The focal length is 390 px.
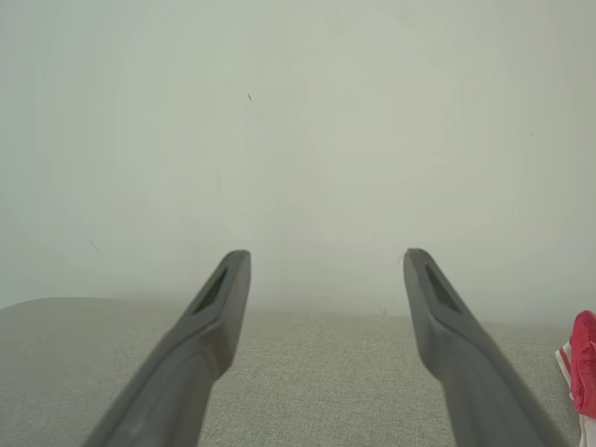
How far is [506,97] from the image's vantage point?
396 millimetres

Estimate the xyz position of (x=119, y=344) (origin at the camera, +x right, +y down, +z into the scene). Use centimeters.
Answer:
(-19.4, 13.2, 42.7)

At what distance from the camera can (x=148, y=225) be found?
0.672m

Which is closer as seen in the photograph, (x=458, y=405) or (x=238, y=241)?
(x=458, y=405)

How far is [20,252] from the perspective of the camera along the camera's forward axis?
84.8 cm

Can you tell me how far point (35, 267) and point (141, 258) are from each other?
1.010 ft

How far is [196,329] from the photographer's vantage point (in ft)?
0.266

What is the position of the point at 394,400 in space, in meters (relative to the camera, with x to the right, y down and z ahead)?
(0.073, 0.135, 0.274)

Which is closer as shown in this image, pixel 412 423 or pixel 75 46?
pixel 412 423

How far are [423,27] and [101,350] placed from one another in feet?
1.609

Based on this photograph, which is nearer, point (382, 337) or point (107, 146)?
point (382, 337)

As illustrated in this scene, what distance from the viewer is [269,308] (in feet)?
2.063

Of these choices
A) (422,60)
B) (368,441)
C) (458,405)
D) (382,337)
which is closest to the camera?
(458,405)

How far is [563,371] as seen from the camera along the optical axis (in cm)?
26.4

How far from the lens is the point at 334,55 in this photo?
45.7cm

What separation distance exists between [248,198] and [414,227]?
0.801 feet

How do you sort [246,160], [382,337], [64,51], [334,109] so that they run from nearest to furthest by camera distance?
[382,337] < [334,109] < [246,160] < [64,51]

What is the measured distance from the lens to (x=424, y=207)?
47.2 centimetres

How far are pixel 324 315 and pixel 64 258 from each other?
614mm

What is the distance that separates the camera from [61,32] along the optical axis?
60.7 centimetres

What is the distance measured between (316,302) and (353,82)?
1.058ft

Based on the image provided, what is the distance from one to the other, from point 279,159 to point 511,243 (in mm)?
321

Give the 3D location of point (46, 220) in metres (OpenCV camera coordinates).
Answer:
(-0.479, -0.004, 0.775)
